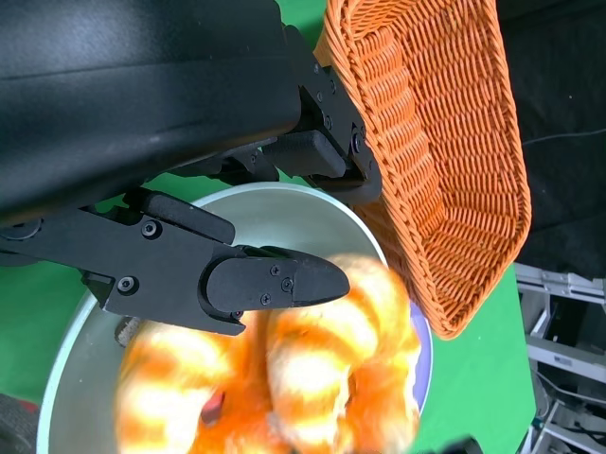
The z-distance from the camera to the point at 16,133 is 5.7 centimeters.
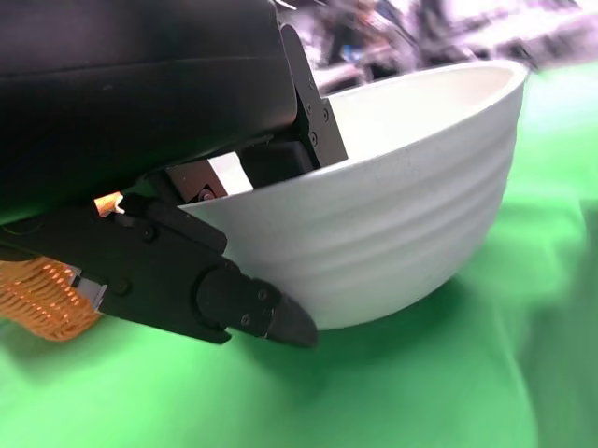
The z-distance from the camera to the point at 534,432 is 12.7 centimeters.
